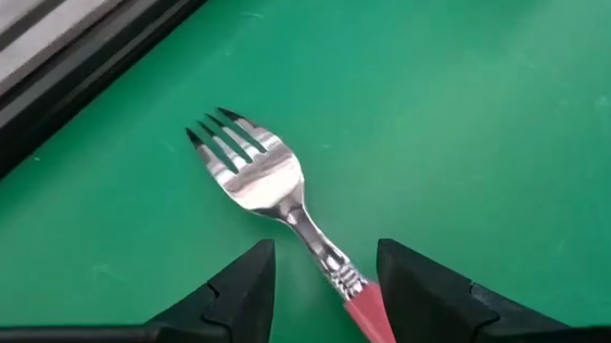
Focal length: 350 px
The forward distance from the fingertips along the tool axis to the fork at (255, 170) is 0.5 centimetres.
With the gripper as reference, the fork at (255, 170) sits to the left.
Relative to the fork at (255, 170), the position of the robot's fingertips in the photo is lower.
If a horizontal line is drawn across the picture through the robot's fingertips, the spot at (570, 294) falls below it.
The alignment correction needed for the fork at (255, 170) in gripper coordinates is 2.2 centimetres to the left and 2.6 centimetres up.
